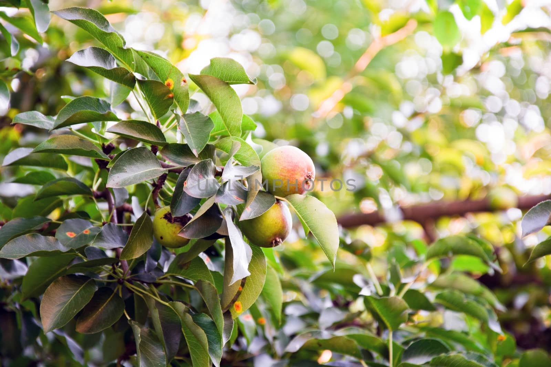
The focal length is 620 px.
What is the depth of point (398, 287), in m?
0.743
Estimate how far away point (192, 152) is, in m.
0.567
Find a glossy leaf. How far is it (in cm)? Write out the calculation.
Position in the image: (70, 147)
Opposite edges: (37, 145), (108, 157)
Apparent size = √((108 − 37)² + (157 − 145)²) = 72 px
Actual size ≈ 6.6 cm
Distance = focal length × actual size ÷ apparent size = 620 × 6.6 ÷ 72 = 56.8 cm
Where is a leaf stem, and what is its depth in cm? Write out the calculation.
Position in the image: (374, 279)
Opposite edges: (367, 263), (381, 295)
Apparent size = √((381 − 367)² + (295 − 263)²) = 35 px
Actual size ≈ 4.2 cm
Distance = focal length × actual size ÷ apparent size = 620 × 4.2 ÷ 35 = 74.4 cm
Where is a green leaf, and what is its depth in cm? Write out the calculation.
Position in the image: (101, 33)
Opposite edges: (66, 8), (145, 72)
Apparent size = √((145 − 66)² + (72 − 8)²) = 102 px
Actual size ≈ 9.3 cm
Distance = focal length × actual size ÷ apparent size = 620 × 9.3 ÷ 102 = 56.5 cm
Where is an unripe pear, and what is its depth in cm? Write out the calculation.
Position in the image: (288, 171)
Opposite edges: (260, 160), (313, 180)
Apparent size = √((313 − 260)² + (180 − 160)²) = 57 px
Actual size ≈ 5.0 cm
Distance = focal length × actual size ÷ apparent size = 620 × 5.0 ÷ 57 = 54.4 cm
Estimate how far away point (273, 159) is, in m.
0.558
